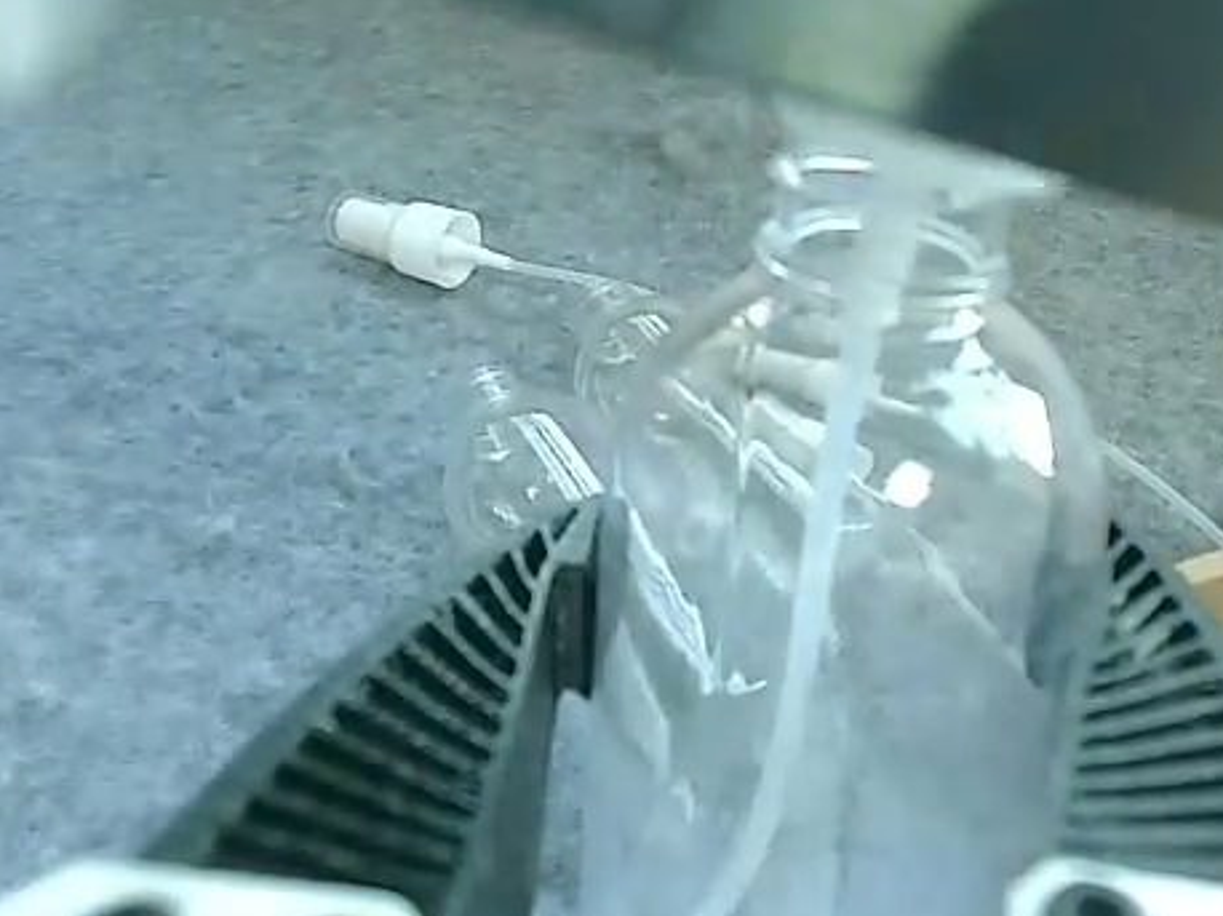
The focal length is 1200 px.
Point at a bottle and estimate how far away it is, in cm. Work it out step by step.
Position in the image: (858, 834)
Edges: (607, 536), (1097, 571)
Apparent span = √((1097 − 607)² + (571 − 536)²) = 491 px
Actual span ≈ 4.5 cm
Depth = focal length × actual span ÷ apparent span = 1200 × 4.5 ÷ 491 = 11.0 cm
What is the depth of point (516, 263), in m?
0.365
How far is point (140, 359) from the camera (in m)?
0.317
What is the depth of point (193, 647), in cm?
25.0
